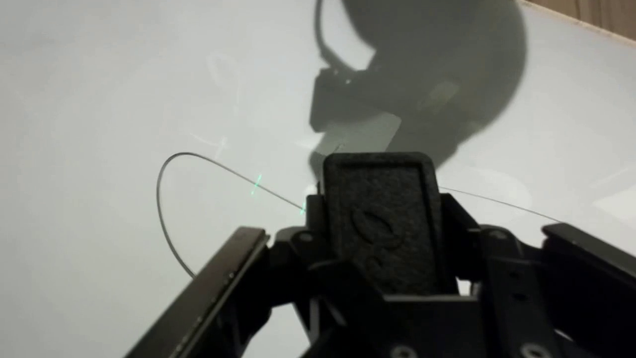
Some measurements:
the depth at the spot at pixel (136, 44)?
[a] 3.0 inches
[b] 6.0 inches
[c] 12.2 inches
c
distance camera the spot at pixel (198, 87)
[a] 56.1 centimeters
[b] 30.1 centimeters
b
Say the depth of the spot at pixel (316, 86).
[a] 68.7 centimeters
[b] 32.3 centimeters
b
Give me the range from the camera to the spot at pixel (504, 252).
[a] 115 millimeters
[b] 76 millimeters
a
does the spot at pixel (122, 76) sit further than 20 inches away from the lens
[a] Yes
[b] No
b
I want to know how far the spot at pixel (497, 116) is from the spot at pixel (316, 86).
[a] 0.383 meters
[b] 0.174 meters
b
